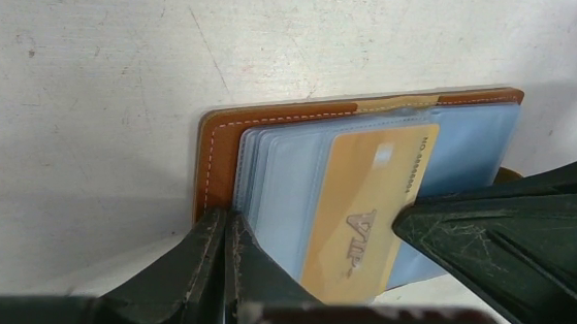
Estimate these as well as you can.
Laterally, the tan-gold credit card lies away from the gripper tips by 2.2 in right.
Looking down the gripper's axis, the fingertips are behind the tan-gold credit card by 1.0 in.
